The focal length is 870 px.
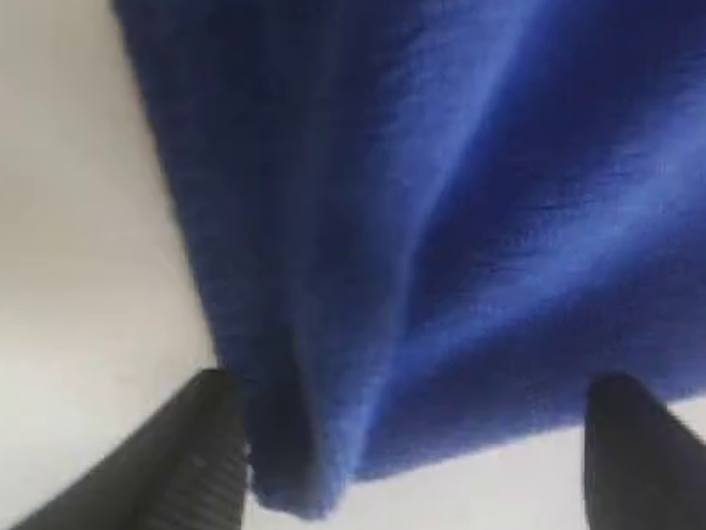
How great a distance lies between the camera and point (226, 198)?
131 mm

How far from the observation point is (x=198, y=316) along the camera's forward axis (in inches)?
5.76

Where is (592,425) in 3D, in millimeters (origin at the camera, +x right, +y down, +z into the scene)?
(31, 21, 114)

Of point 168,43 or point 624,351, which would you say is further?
point 624,351

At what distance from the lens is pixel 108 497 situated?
0.09 meters

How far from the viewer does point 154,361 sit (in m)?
0.15

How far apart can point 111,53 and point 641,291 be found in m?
0.10

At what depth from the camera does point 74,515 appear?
84mm

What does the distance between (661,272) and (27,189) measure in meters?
0.10

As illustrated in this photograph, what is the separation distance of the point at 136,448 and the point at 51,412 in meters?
0.07

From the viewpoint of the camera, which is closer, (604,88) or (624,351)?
(604,88)

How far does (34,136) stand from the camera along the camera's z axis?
119mm

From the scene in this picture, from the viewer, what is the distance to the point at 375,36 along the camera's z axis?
0.11m

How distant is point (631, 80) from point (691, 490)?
0.205ft

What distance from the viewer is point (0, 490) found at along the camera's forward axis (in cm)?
16.5

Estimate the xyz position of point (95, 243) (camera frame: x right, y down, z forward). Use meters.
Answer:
(-0.038, -0.003, 0.134)

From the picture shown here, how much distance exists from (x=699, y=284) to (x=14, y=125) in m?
0.12

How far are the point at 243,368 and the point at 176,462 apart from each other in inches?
2.32

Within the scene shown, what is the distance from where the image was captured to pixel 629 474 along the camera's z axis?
3.92 inches

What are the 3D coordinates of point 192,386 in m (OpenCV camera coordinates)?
(-0.020, 0.015, 0.112)
